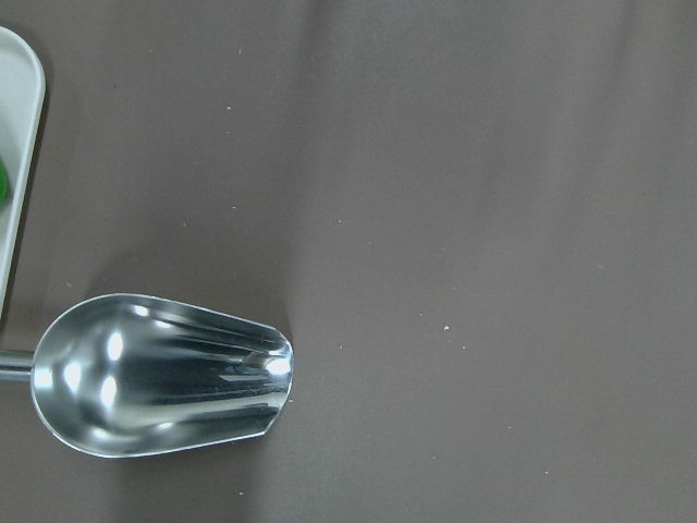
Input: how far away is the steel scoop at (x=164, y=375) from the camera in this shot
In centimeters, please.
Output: That's 30.9 centimeters.
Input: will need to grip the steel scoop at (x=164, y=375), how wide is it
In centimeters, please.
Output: 9.7 centimeters or so.
